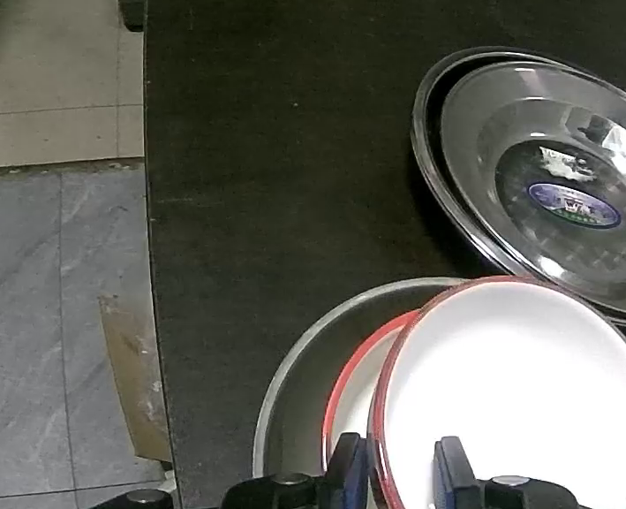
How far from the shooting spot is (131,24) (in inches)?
56.23

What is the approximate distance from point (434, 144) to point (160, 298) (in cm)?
13.0

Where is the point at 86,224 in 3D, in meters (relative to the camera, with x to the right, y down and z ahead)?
(-0.411, -0.058, 1.143)

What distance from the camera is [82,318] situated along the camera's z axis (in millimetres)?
1036

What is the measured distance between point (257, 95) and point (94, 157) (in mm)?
1001

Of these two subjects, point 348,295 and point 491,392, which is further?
point 348,295

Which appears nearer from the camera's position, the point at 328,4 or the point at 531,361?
the point at 531,361

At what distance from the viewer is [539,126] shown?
328mm

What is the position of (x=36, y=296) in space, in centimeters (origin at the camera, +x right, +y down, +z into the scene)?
(-46.7, 6.4, 104.0)

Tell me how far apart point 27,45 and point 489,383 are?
1.475 m

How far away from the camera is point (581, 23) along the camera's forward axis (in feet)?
1.437

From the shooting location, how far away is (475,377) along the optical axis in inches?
6.70

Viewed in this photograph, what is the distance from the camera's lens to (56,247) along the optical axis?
1.101 meters

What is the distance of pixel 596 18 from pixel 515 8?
0.080m

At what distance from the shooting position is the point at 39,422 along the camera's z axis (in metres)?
0.921

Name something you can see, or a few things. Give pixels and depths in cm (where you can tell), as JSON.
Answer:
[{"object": "black table", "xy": [309, 37], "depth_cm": 34.8}, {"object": "steel bowl", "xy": [297, 385]}, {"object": "white red-rimmed bowl", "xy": [354, 385], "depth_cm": 16.3}]

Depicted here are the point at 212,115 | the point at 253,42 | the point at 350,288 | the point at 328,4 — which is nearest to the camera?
the point at 350,288

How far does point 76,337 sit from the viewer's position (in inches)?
39.90
